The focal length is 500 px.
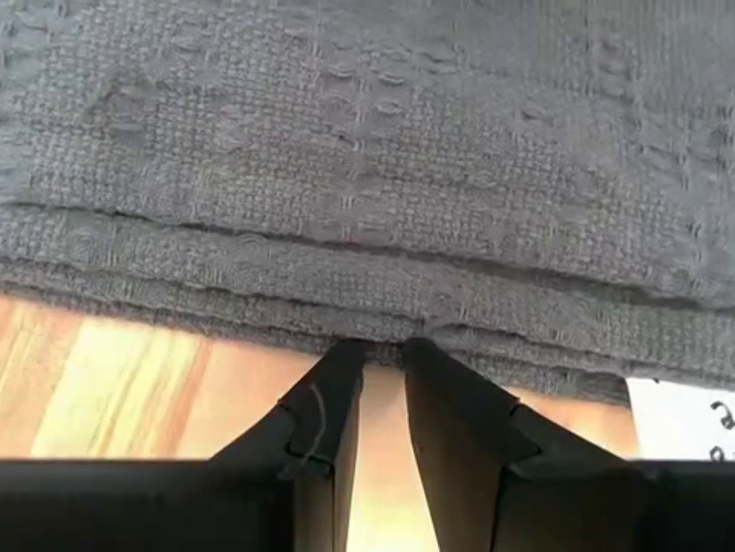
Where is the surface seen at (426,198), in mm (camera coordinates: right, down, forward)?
(13, -17, 111)

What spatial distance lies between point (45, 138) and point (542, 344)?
11.8 cm

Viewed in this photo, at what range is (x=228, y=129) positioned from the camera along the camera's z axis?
10.8cm

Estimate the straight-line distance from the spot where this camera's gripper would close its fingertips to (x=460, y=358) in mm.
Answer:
17

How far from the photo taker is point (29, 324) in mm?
99

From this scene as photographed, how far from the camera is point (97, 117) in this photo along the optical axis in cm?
10.4

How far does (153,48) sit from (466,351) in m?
0.10

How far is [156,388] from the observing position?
10.3 cm

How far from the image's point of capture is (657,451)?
0.375 ft

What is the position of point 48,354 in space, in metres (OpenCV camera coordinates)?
(-0.067, 0.017, 0.100)

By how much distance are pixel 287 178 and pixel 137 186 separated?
0.03 metres

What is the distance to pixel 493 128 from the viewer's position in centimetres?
11.4

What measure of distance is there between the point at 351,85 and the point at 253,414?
2.99 inches

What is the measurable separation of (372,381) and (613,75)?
0.309 ft

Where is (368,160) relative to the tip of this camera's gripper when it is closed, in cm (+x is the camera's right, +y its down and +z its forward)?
(-0.4, -4.6, 0.1)

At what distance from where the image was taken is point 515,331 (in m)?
0.11

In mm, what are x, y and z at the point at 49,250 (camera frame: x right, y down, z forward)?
(-66, -5, 98)

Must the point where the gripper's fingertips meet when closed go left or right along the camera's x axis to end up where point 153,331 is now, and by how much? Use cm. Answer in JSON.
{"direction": "left", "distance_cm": 5.0}

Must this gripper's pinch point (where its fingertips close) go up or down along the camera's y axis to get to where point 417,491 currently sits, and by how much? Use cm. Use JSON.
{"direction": "down", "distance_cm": 2.8}

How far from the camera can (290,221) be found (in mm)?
106

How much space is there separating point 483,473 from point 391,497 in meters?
0.05

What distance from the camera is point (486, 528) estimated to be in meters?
0.06
